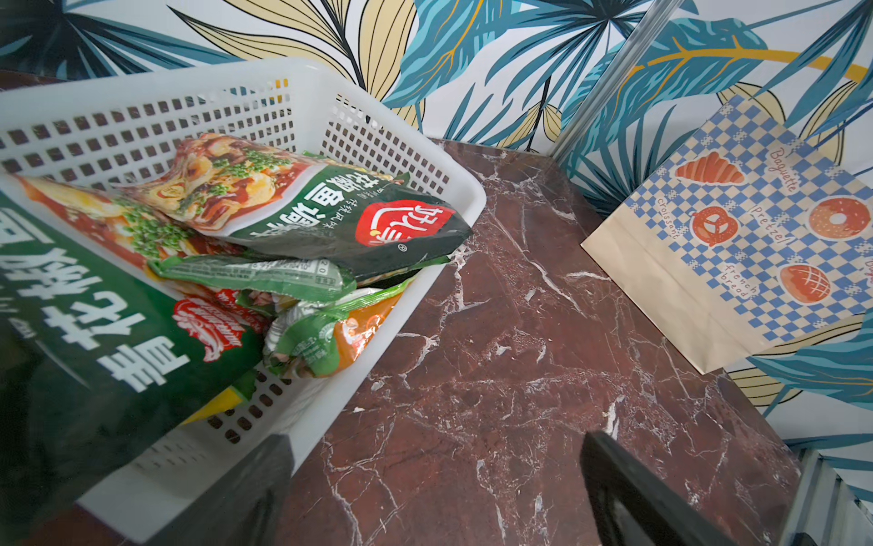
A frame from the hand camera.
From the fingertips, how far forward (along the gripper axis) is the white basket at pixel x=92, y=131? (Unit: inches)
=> About 6.7 in, forward only.
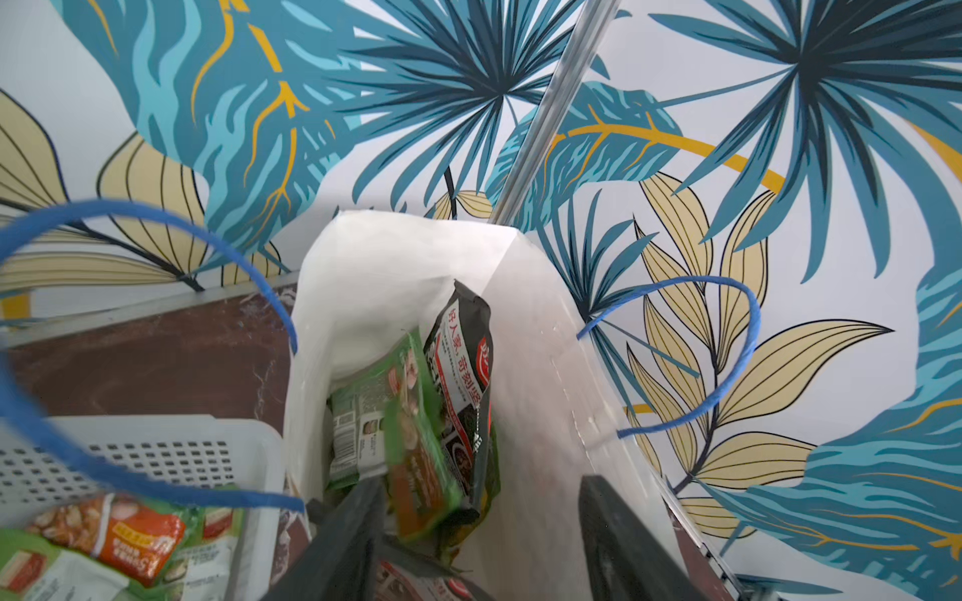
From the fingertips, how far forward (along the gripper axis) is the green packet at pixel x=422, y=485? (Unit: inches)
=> About 5.1 in, forward only.
